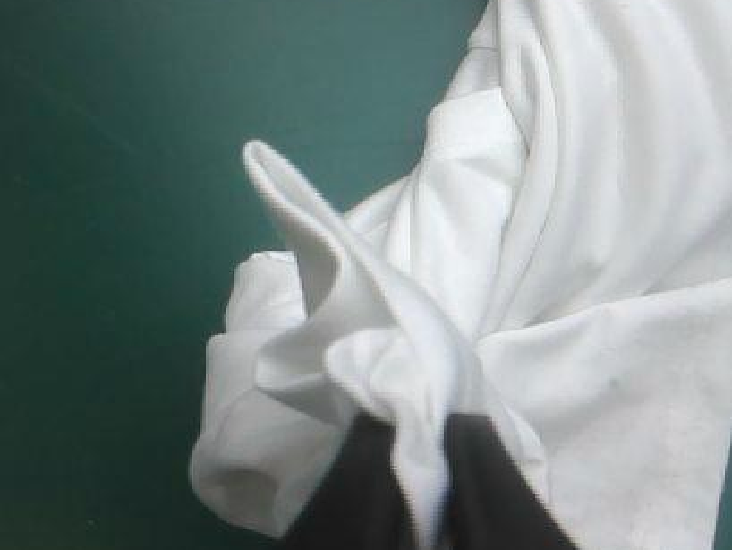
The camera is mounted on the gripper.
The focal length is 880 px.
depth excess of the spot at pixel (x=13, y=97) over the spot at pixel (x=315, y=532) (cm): 26.2
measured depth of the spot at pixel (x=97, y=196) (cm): 33.9
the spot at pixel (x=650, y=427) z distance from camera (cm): 28.9
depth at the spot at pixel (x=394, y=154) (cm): 33.9
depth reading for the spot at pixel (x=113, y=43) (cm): 35.1
